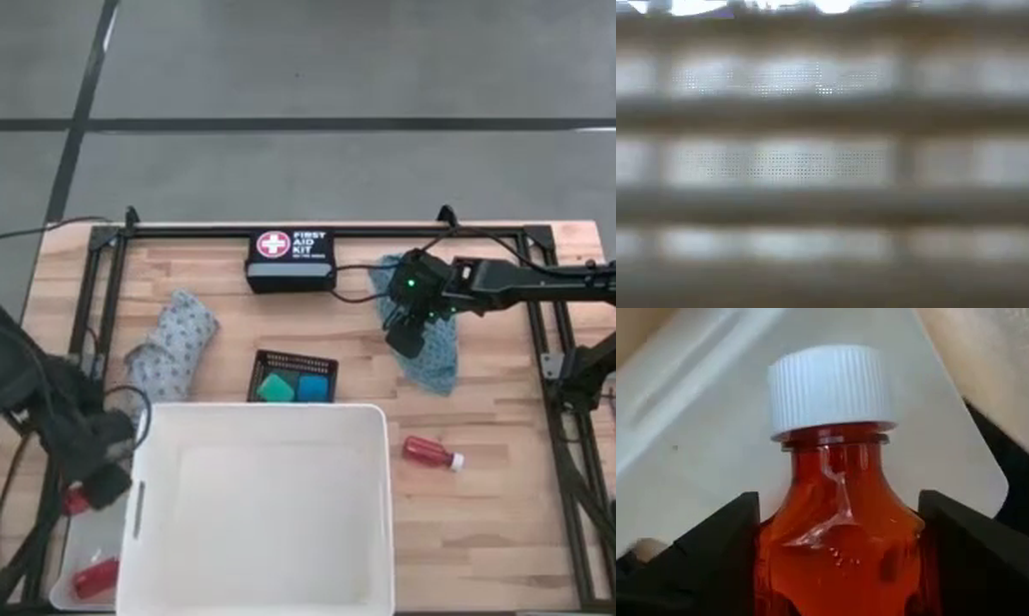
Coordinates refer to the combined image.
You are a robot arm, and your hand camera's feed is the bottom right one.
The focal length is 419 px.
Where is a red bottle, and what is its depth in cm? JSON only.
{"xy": [839, 545], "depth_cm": 8.0}
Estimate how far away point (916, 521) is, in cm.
8.8
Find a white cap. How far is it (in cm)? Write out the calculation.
Location: (828, 389)
Endpoints: (769, 396), (890, 383)
Span in the image = sqrt((890 - 769)^2 + (396 - 383)^2) = 122 px
Physical span ≈ 2.7 cm
Depth = focal length * physical span / span in the image = 419 * 2.7 / 122 = 9.3 cm
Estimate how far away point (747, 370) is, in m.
0.126
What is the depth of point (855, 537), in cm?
8.0
